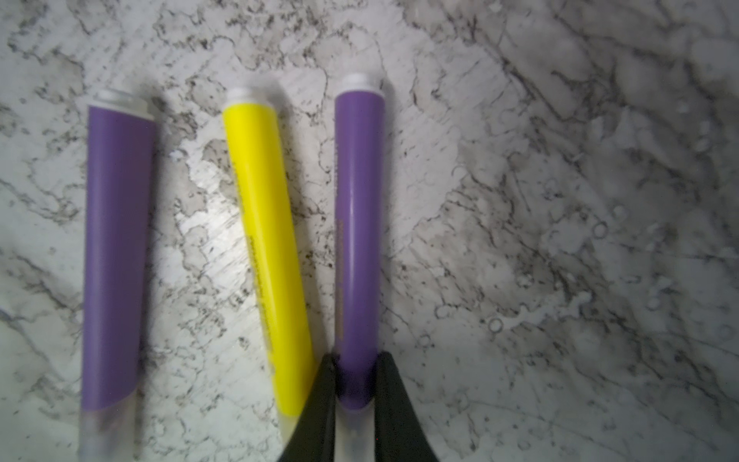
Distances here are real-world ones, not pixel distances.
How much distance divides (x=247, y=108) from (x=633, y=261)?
0.447 feet

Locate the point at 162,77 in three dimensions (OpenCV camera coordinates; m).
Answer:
(-0.066, -0.045, 0.086)

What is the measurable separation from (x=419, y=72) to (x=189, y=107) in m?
0.077

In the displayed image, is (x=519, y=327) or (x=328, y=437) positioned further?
(x=519, y=327)

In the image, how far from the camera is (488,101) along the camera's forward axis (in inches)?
3.32

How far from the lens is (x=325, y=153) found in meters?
0.088

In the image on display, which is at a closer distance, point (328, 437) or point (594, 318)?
point (328, 437)

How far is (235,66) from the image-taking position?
8.5 cm

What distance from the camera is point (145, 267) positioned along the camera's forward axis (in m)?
0.094

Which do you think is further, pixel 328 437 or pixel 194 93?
pixel 194 93

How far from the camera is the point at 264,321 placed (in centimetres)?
8.4

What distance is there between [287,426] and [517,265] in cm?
9.7

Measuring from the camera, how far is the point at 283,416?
90mm

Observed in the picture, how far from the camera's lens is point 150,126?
0.270ft

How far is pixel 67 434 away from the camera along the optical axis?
0.104 m

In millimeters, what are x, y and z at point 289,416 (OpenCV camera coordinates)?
(-24, 61, 87)

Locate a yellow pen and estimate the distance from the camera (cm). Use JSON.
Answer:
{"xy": [265, 256], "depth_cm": 7.9}

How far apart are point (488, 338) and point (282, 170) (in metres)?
0.092
